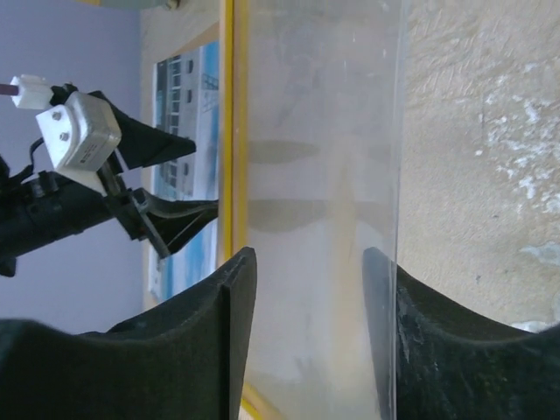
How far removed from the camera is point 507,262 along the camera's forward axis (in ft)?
0.526

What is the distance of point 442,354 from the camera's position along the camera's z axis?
0.185 ft

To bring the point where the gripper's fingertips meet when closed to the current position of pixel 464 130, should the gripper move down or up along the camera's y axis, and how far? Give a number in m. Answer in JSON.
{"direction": "up", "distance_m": 0.056}

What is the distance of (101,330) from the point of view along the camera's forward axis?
2.622 ft

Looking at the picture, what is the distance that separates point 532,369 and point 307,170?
25.8 centimetres

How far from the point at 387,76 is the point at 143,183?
61.0 centimetres

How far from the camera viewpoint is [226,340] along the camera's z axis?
96mm

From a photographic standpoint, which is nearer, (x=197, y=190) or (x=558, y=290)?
(x=558, y=290)

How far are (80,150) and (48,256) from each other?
56.7 centimetres

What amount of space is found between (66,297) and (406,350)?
820 millimetres

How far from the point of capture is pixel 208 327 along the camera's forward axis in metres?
0.081

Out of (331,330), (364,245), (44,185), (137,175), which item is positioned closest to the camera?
(364,245)

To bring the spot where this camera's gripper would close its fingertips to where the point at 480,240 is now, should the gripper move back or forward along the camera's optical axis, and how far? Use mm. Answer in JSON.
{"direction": "forward", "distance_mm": 22}

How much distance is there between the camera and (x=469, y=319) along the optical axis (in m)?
0.074

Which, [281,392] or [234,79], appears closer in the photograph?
[281,392]

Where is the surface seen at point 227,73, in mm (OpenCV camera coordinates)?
(-53, -140, 396)

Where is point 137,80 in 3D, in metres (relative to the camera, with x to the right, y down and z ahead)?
(-0.285, -0.262, 0.795)

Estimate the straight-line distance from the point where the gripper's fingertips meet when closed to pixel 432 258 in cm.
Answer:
8.3

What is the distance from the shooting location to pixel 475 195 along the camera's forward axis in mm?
173

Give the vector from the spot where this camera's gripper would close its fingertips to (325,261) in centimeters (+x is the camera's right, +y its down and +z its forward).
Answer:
(2.2, 2.0, 12.8)

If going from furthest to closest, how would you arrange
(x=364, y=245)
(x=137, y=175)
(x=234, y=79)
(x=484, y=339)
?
(x=137, y=175)
(x=234, y=79)
(x=364, y=245)
(x=484, y=339)

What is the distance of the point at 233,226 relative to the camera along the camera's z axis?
15.75 inches

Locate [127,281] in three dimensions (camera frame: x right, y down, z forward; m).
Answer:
(-0.314, 0.148, 0.813)

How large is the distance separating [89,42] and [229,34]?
1.631 feet

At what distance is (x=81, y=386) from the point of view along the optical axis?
44 millimetres

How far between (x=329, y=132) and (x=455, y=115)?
0.100 m

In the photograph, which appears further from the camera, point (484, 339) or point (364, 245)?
point (364, 245)
